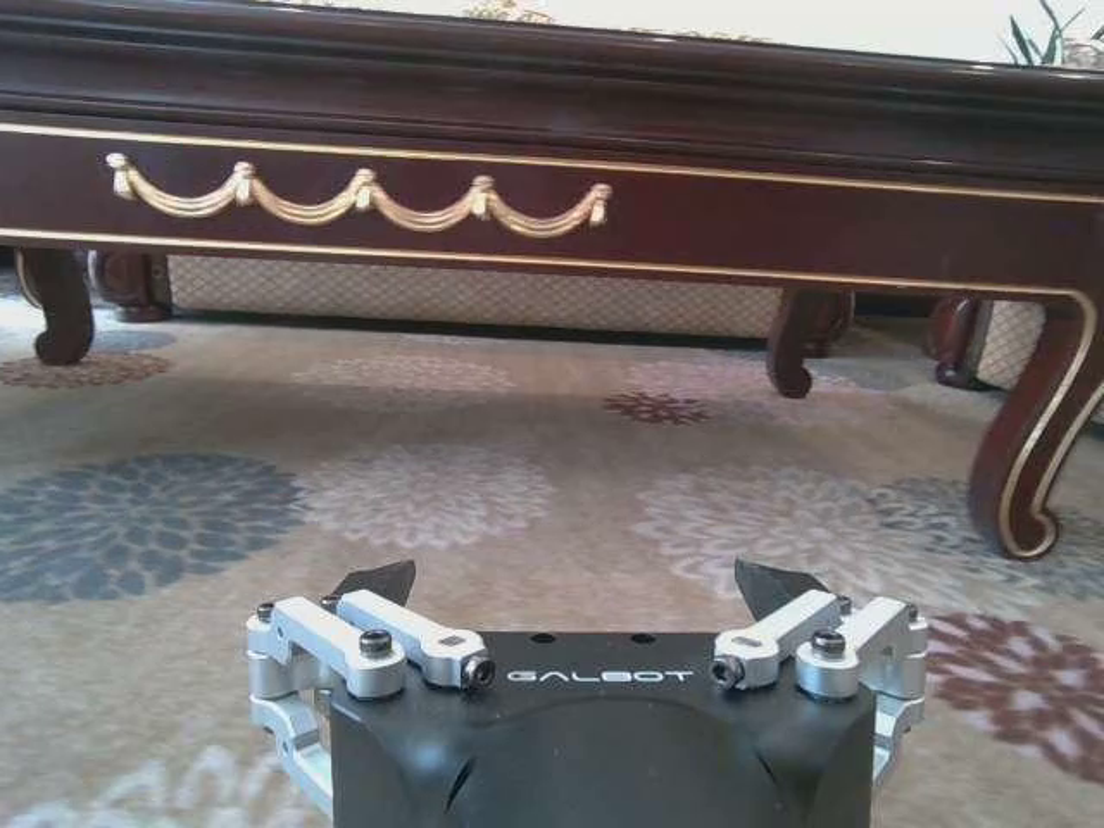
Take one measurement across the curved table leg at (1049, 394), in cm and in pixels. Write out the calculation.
Physical span: about 28.3 cm
Edges: (1001, 545), (1079, 304)
Apparent span = sqrt((1079 - 1001)^2 + (545 - 304)^2) = 253 px
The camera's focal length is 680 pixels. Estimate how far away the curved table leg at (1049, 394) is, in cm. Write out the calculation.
Depth = focal length * physical span / apparent span = 680 * 28.3 / 253 = 76.1 cm
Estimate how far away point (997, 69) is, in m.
0.590
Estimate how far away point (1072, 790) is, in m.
0.466
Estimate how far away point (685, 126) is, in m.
0.617
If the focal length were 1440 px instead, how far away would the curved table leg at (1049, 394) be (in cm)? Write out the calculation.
Depth = focal length * physical span / apparent span = 1440 * 28.3 / 253 = 161.1 cm
